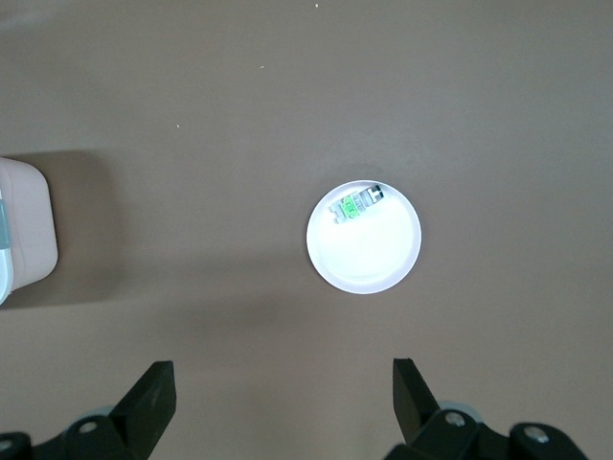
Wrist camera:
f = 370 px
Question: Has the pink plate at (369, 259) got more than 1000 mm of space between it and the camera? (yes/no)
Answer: No

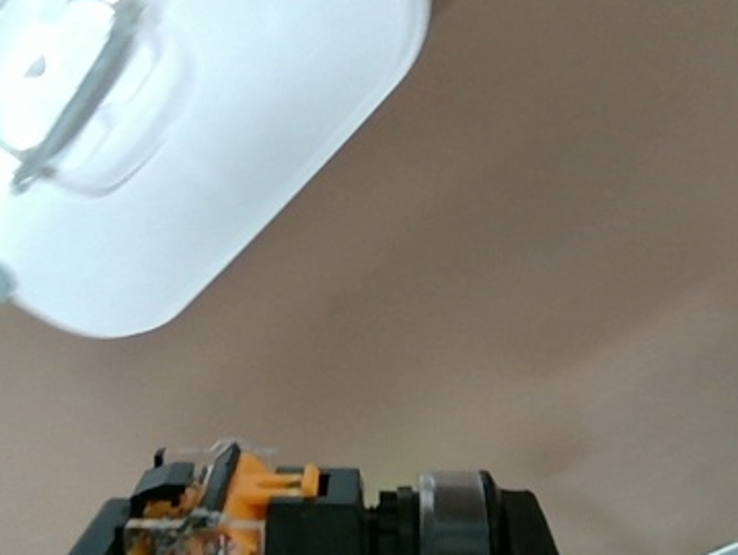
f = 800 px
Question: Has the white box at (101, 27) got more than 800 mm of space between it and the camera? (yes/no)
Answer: No

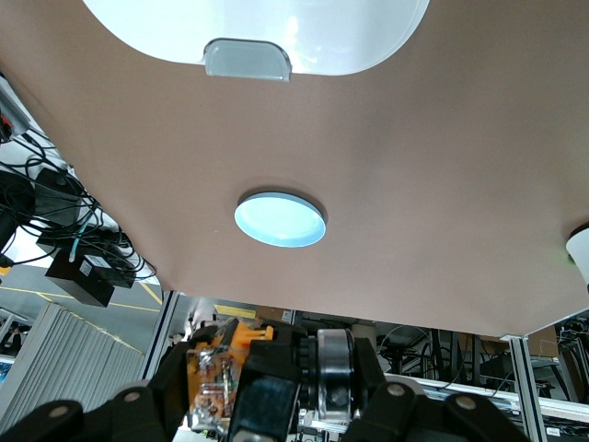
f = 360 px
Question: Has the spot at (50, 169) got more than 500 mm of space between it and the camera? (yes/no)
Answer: Yes

